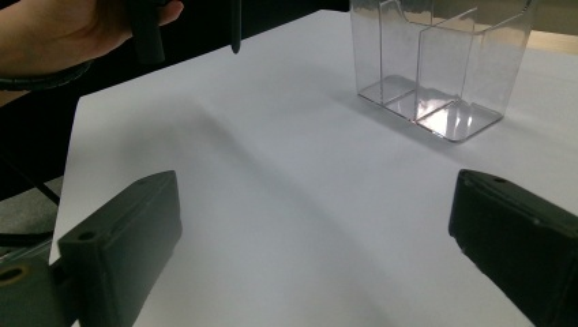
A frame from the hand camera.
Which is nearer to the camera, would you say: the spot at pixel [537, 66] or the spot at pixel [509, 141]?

spot at pixel [509, 141]

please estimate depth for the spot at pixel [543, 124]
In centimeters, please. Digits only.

22.5

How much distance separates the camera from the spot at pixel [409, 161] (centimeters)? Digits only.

22.5

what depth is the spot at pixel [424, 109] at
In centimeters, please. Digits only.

23.9

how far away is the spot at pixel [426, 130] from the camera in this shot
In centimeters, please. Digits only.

24.9

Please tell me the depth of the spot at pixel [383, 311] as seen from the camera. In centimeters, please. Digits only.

14.8

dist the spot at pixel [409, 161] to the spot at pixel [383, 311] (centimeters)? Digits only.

11.7

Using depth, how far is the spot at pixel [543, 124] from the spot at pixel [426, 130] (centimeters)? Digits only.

8.2

